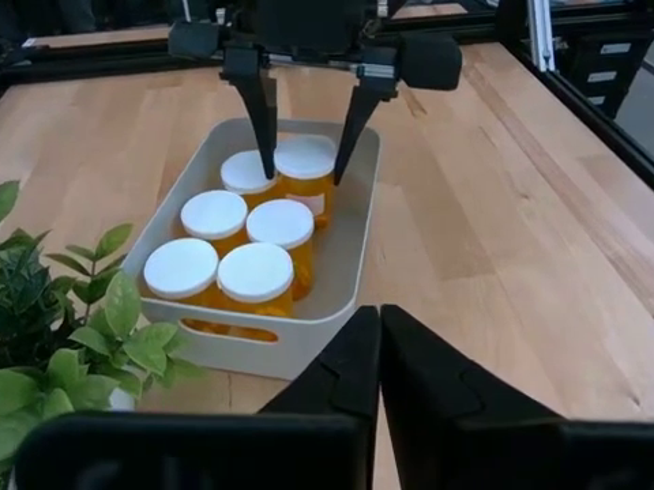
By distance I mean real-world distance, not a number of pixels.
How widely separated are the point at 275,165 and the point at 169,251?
9.9 centimetres

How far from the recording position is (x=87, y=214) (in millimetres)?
386

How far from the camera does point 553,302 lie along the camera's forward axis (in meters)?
0.303

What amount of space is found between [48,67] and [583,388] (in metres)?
0.685

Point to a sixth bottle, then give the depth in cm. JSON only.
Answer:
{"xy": [304, 169], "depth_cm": 30.4}

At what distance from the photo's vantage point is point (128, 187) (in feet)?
1.357

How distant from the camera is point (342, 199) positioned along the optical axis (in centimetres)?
38.1

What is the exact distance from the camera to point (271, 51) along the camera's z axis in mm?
279

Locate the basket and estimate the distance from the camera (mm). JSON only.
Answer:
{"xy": [348, 259], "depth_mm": 339}

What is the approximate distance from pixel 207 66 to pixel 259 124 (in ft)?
1.165

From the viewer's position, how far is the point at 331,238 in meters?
0.356

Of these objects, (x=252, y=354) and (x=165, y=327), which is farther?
(x=252, y=354)

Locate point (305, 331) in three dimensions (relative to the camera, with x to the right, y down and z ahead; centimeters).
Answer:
(-1.1, 4.4, 22.3)

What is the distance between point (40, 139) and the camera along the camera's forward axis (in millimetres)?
473

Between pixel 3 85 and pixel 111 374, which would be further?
pixel 3 85

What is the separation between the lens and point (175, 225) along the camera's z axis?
284mm

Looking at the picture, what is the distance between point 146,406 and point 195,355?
3.9cm

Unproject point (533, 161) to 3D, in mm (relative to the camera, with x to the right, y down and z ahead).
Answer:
(200, -81, 428)

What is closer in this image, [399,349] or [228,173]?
[399,349]
